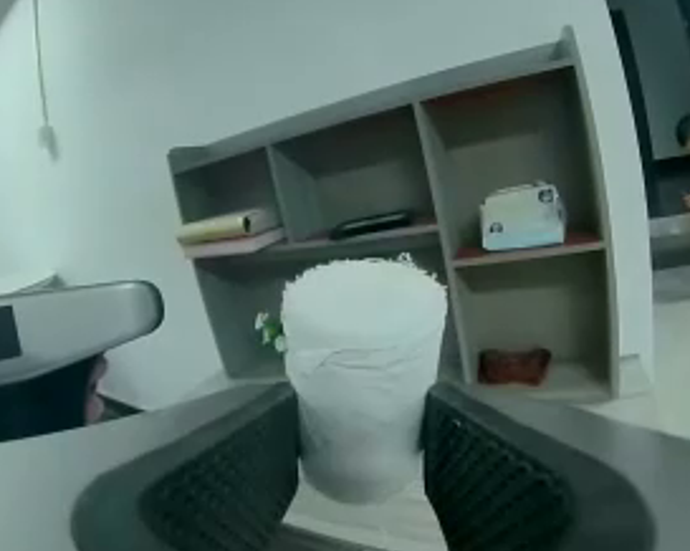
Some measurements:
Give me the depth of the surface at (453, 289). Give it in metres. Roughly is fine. About 0.63 m from the camera.
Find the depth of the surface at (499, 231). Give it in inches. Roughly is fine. It's 23 in away.
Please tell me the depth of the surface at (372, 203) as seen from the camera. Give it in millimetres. About 775 mm from the camera.
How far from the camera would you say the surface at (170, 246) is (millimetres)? Depth: 1116 mm.
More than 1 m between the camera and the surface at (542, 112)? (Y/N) N
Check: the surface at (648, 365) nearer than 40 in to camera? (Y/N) Y
